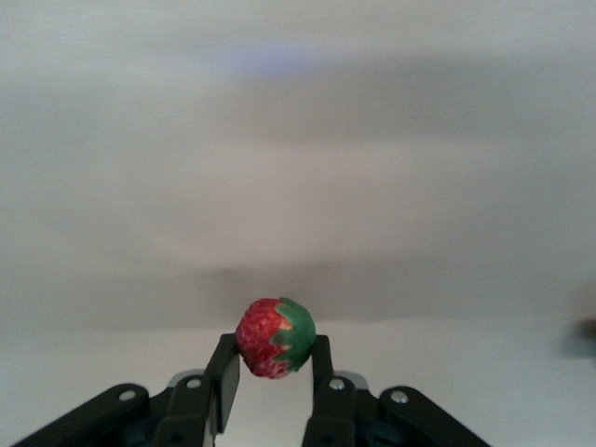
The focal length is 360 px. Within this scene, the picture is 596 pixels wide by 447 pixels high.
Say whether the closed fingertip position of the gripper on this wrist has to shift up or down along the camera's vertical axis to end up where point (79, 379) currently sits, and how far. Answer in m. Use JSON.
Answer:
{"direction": "down", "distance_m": 0.031}

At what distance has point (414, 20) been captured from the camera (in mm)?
135

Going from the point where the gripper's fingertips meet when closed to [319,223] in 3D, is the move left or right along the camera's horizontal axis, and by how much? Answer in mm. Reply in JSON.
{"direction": "right", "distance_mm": 20}

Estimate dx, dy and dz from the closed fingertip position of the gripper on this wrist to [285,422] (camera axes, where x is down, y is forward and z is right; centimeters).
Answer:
(6.7, 6.5, 0.1)

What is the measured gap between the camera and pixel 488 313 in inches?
7.69

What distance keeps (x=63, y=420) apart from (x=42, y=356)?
0.132 meters

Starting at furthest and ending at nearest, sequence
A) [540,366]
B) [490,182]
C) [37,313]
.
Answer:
[540,366]
[37,313]
[490,182]

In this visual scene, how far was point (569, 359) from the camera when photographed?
0.692ft

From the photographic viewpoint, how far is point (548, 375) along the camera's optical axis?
0.216 metres

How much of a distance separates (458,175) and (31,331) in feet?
0.771

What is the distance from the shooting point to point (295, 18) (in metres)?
0.134

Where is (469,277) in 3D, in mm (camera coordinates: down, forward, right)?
(27, 185, 87)

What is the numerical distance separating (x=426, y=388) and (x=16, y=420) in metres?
0.255

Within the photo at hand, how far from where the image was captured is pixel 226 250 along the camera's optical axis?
17.5 cm

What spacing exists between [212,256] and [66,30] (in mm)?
108

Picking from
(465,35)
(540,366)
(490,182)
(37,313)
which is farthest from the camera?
(540,366)

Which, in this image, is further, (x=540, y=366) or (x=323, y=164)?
(x=540, y=366)

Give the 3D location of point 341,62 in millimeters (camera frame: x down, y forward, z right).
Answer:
(-64, 141, 16)

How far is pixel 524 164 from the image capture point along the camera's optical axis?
160mm

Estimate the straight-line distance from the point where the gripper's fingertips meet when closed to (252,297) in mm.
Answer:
35

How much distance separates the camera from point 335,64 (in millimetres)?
141

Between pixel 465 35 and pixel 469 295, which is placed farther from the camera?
pixel 469 295

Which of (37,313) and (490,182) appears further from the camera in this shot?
(37,313)

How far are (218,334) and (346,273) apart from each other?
79 millimetres

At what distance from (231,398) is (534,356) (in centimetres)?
17.7

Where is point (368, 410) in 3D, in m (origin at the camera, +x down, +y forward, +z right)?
(0.057, 0.111, 0.021)

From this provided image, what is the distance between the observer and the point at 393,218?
17.0 cm
